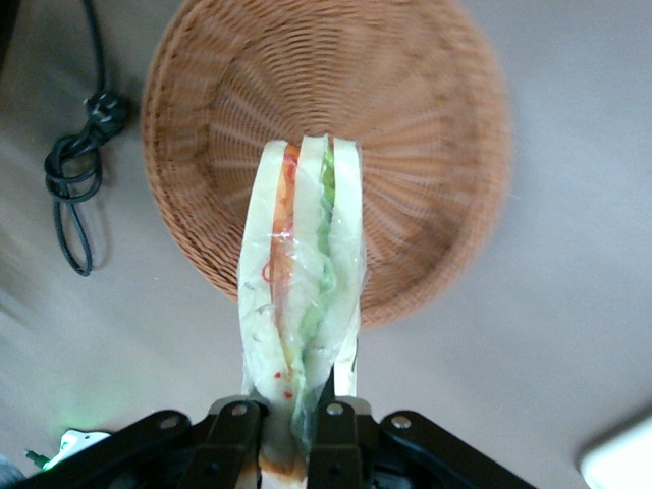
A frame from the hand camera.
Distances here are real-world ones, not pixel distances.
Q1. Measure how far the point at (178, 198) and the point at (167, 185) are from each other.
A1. They're about 1.5cm apart.

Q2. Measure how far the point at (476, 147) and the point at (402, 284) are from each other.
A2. They're about 12.3cm apart.

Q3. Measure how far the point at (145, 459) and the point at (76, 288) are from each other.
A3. They're about 48.1cm apart.

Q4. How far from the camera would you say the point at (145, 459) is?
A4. It's about 9.7cm away.

